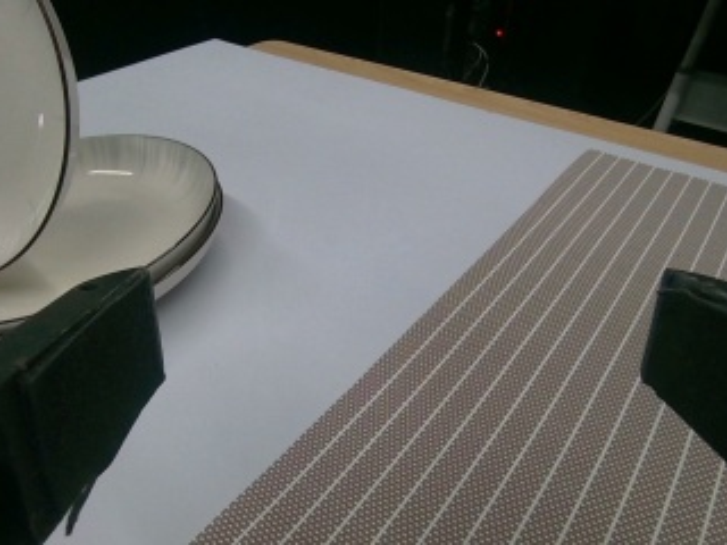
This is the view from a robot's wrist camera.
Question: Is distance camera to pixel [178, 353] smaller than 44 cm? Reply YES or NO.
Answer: YES

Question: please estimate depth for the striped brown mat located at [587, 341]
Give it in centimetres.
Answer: 24.1

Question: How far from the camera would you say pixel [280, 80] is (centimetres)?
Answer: 52.7

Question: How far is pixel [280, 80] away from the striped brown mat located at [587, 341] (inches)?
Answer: 16.6

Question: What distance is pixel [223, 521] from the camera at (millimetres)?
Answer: 180

